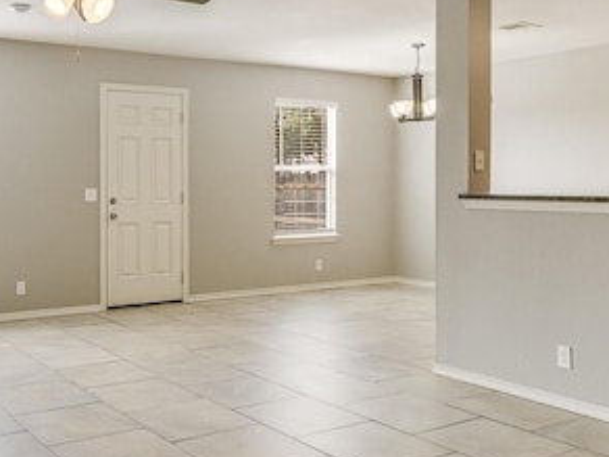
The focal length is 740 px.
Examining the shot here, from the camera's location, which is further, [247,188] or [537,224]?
[247,188]

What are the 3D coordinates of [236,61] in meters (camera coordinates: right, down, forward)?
(-0.74, -1.78, 7.77)

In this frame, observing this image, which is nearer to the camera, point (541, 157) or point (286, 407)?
point (286, 407)

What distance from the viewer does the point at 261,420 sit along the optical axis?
12.8 feet

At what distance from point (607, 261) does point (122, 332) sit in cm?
365

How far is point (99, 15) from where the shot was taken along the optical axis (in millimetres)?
3324

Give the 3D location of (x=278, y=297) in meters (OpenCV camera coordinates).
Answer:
(-0.31, 0.72, 7.98)

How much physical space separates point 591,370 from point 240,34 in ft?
12.5

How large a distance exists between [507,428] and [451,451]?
0.49 m

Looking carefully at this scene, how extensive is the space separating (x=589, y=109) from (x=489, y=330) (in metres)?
3.61

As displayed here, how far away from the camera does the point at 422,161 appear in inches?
353

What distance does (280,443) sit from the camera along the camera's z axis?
11.8 ft

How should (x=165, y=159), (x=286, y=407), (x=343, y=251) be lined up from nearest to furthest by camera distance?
(x=286, y=407) < (x=165, y=159) < (x=343, y=251)

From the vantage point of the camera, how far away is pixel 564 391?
14.1ft

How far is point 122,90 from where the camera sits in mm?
6949

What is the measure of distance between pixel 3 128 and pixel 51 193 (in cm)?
73

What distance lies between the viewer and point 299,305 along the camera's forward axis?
7.49m

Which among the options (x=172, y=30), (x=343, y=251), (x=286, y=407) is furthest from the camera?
(x=343, y=251)

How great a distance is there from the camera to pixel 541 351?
4.40 m

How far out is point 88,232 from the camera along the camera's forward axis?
268 inches

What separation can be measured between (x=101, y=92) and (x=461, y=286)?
3891 millimetres

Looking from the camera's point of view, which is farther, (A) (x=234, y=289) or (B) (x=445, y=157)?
(A) (x=234, y=289)

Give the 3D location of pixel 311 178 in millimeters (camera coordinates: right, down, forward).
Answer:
(53, -595, 8714)
